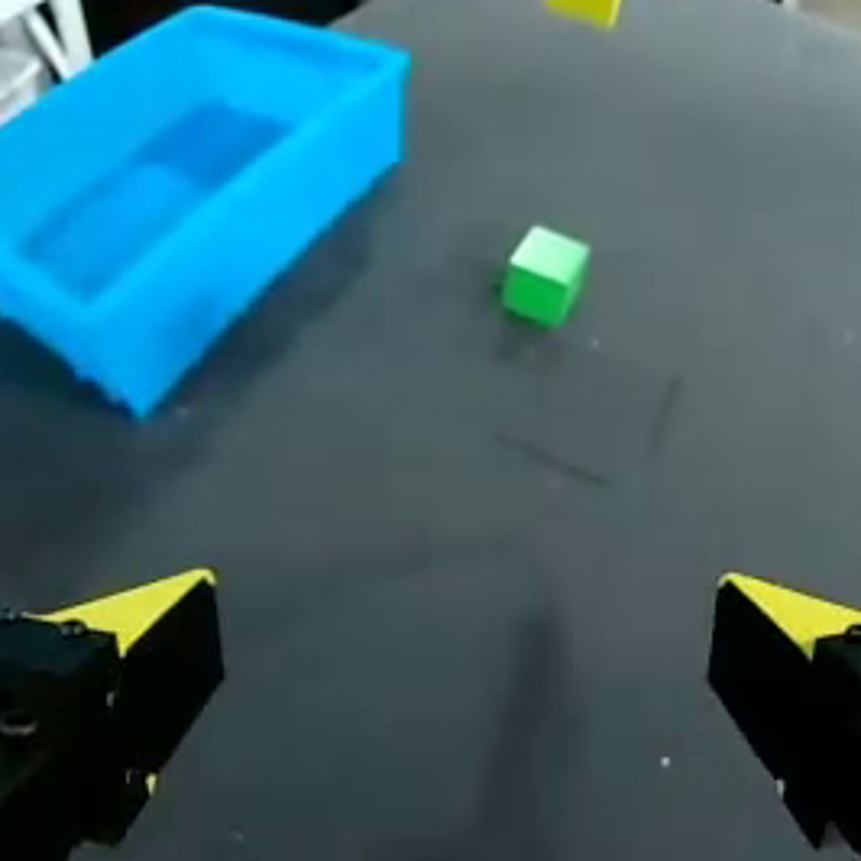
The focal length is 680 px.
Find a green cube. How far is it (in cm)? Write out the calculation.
Pixel: (548, 267)
Edges: (531, 318), (558, 235)
Apparent span = √((558 - 531)² + (318 - 235)²) = 87 px
Real span ≈ 4.1 cm
Depth = focal length × real span / apparent span = 680 × 4.1 / 87 = 32.0 cm
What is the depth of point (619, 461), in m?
0.275
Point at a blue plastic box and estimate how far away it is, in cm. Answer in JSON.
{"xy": [137, 205], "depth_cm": 35.6}
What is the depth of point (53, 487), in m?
0.243
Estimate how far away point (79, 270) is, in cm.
32.0
